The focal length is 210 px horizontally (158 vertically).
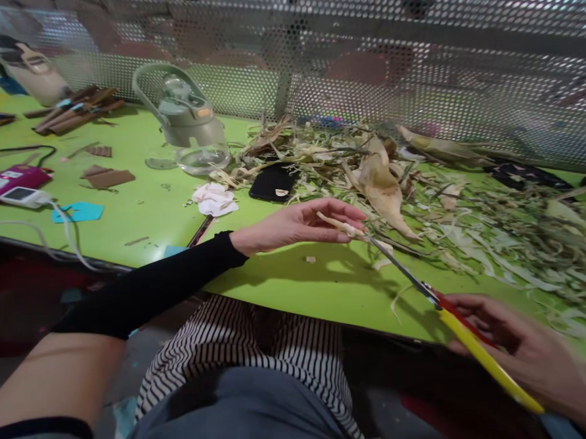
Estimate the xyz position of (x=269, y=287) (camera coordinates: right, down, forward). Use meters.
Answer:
(-0.035, 0.123, 0.290)

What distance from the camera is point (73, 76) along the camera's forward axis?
538mm

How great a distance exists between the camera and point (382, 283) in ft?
1.07

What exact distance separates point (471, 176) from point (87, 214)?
823 mm

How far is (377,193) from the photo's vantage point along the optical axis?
41.1 centimetres

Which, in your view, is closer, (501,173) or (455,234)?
(455,234)

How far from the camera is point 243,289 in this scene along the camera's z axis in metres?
0.28

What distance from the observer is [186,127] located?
0.30 meters

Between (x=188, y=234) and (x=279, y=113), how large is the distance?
0.49 m

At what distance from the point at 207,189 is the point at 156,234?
13.3 cm

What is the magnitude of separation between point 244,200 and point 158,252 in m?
0.18

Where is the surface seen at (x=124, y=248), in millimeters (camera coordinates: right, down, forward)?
(-256, 59, 282)

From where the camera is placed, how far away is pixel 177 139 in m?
0.32

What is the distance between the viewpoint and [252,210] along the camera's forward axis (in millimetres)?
365

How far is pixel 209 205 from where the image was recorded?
345mm

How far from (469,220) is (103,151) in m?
0.80

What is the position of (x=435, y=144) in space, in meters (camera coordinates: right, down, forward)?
(0.333, -0.237, 0.544)

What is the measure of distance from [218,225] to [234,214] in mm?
39

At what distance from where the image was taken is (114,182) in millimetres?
355
